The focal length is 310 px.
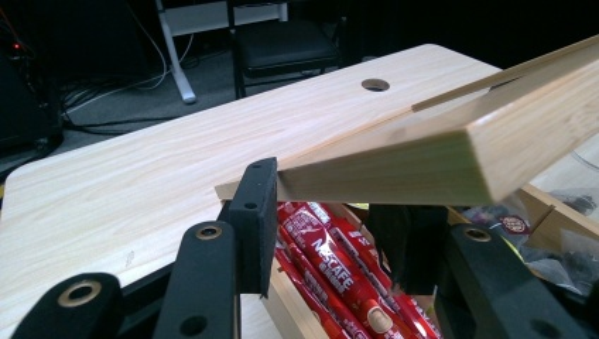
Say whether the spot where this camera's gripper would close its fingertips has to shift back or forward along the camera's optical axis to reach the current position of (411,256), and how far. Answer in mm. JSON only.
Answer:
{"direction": "back", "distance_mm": 40}

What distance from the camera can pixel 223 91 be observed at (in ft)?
6.115

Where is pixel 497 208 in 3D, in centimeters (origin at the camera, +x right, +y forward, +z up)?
(16.9, 26.0, -3.3)

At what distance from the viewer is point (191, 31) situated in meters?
1.888

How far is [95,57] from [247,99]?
156.4 cm

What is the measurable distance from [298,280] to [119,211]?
0.238 m

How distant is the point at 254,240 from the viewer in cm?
7.6

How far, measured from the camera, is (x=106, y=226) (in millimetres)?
320

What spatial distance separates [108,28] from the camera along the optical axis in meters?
1.495

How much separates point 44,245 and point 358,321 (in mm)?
316

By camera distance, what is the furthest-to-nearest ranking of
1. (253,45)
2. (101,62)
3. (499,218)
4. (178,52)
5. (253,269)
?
1. (178,52)
2. (101,62)
3. (253,45)
4. (499,218)
5. (253,269)

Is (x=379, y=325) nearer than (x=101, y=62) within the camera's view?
Yes

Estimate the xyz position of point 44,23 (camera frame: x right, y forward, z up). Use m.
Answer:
(-1.249, 1.491, 0.717)

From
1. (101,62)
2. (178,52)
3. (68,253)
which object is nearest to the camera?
(68,253)

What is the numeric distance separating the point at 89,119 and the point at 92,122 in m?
0.043

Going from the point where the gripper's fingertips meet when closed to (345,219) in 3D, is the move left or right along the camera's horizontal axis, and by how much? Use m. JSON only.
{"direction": "right", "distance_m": 0.025}

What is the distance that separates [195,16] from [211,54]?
42.0 cm

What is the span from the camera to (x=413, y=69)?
1.957 feet

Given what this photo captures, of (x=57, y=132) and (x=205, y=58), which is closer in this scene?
(x=57, y=132)

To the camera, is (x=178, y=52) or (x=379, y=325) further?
(x=178, y=52)

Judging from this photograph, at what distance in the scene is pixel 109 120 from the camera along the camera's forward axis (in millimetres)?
1619

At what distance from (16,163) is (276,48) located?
4.077ft

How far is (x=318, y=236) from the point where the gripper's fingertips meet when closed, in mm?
108

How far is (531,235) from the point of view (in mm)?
257

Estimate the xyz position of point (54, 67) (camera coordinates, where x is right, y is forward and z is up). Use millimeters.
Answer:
(-1347, 1670, 564)

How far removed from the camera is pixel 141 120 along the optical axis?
1616mm

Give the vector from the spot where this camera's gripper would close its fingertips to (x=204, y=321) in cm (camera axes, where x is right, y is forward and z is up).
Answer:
(-2.4, -6.7, -1.6)
